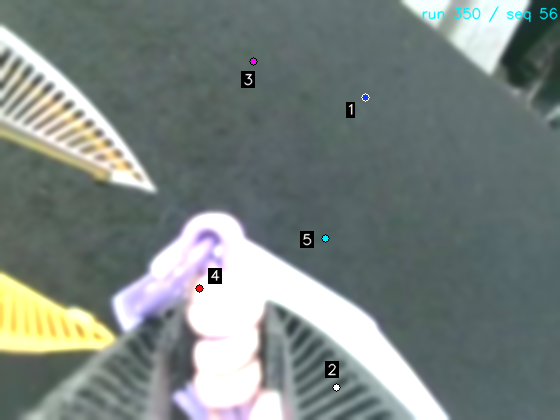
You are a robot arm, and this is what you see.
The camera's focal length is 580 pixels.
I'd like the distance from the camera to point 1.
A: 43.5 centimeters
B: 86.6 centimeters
A: 43.5 centimeters

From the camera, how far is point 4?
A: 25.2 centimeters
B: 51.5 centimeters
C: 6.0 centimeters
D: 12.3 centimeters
D: 12.3 centimeters

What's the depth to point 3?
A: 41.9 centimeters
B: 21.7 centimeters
A: 41.9 centimeters

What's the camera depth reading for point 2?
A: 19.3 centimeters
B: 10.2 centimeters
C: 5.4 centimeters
B: 10.2 centimeters

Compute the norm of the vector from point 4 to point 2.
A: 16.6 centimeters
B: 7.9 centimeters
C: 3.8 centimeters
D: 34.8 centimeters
C: 3.8 centimeters

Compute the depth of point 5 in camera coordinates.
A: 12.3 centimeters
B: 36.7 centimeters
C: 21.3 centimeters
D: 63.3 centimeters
B: 36.7 centimeters

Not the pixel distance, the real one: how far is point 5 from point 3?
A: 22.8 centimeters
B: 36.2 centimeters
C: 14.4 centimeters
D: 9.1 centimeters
C: 14.4 centimeters

